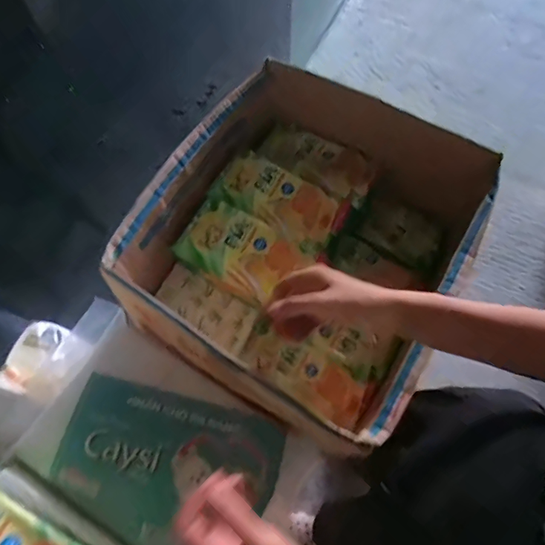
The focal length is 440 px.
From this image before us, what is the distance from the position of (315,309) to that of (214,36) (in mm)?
1629

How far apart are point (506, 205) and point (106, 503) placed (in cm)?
165.1

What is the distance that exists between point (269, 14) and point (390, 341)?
1.41 meters

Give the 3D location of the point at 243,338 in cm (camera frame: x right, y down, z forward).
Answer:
(-4.5, 10.1, 66.7)

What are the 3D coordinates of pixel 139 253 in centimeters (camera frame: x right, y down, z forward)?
(-18.3, -2.6, 60.1)

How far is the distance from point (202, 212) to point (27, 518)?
434 mm

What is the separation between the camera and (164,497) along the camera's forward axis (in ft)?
1.70

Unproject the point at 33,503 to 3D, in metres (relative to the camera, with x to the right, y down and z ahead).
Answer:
(-0.279, 0.269, 0.510)

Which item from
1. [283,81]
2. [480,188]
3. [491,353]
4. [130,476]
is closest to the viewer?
[491,353]

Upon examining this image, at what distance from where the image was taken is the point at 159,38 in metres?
1.75

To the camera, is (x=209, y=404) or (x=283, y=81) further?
(x=283, y=81)

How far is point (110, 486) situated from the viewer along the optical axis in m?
0.52

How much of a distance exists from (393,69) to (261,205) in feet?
4.79

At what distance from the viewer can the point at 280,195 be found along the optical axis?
2.249 feet

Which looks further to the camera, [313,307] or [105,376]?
[105,376]

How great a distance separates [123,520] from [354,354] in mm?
367

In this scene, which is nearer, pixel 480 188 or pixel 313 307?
pixel 313 307

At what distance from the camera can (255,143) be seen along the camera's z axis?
0.74 metres

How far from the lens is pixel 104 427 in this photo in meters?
0.55

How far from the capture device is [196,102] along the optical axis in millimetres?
1941

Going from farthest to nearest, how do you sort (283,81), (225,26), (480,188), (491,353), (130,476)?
(225,26) → (283,81) → (480,188) → (130,476) → (491,353)

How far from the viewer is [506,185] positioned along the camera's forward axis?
180.3 cm

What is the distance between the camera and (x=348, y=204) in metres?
0.68
